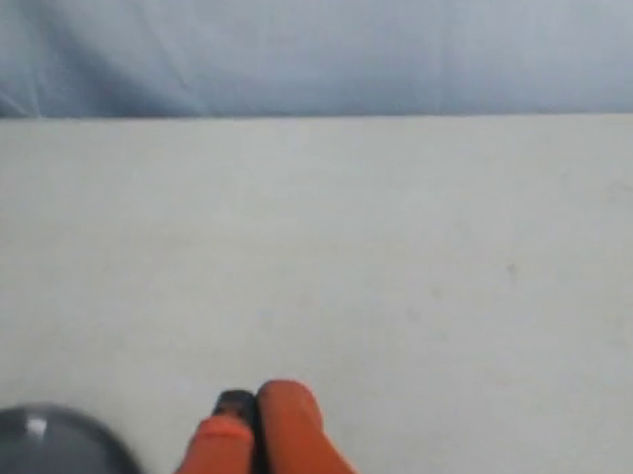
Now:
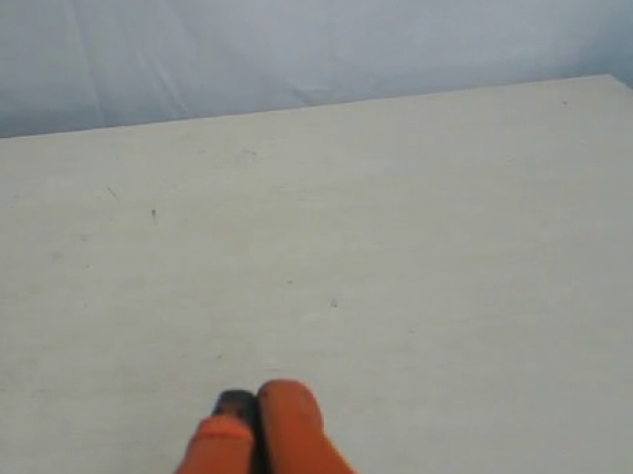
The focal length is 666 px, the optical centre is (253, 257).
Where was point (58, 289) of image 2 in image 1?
[425, 370]
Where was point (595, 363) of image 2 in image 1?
out of view
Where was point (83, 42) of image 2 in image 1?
[442, 40]
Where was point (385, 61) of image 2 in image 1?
out of view
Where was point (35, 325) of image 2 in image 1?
[409, 416]
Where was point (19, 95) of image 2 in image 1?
[361, 84]
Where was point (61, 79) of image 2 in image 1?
[409, 73]
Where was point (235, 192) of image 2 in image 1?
[611, 265]
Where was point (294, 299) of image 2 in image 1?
out of view
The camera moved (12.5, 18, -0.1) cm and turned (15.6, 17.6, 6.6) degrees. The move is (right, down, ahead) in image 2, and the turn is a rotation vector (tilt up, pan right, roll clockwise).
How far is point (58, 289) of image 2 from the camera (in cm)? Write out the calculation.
Match in image 1: (425, 370)
Lens distortion: small
With the camera's turn undone = (425, 370) rotated by (-15.6, -17.6, -6.6) degrees = (245, 554)
Disparity in y = 554 - 289 = 265 px
Pixels from centre = 554 - 257 = 297 px
Depth = (focal length × move down - pixels from centre × move ahead) / disparity = (666 × 18 - 297 × (-0.1)) / 265 = (11988 - (-29.7)) / 265 = 12017.7 / 265 = 45.3 cm
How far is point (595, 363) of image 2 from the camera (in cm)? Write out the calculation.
Match in image 1: out of view, so can't triangulate
Depth by eye ≈ 35.8 cm
